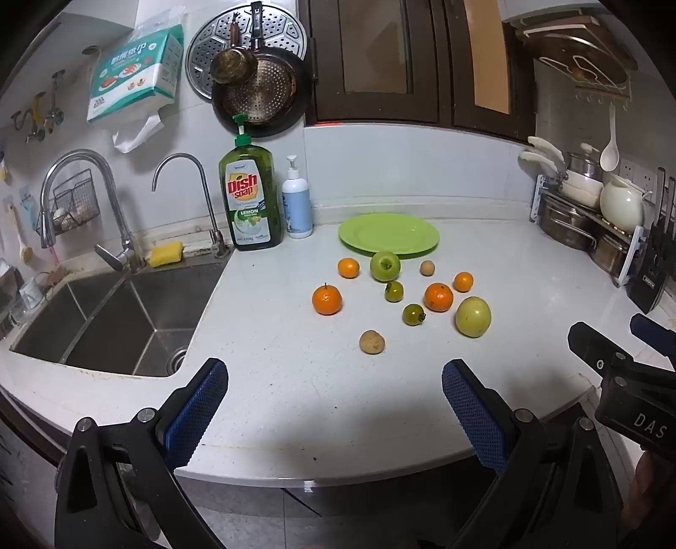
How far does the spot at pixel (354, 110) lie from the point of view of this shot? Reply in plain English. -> The estimated depth of the spot at pixel (354, 110) from the camera is 55.9 centimeters.
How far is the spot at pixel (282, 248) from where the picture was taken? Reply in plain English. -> From the viewpoint of this photo, the spot at pixel (282, 248) is 54.7 centimeters away.
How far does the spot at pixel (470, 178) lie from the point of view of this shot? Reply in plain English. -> As far as I can tell, the spot at pixel (470, 178) is 61.4 centimeters from the camera.
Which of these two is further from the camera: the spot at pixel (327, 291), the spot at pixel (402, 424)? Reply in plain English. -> Out of the spot at pixel (327, 291) and the spot at pixel (402, 424), the one further from the camera is the spot at pixel (327, 291).
